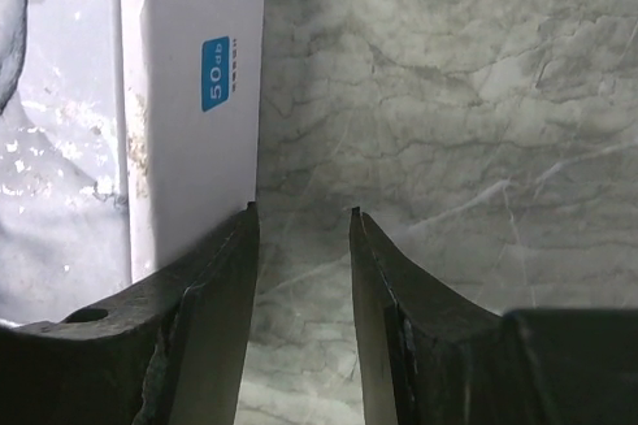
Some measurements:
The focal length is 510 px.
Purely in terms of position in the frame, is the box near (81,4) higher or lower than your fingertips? higher
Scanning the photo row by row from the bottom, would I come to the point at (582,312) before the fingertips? yes
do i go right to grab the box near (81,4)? no
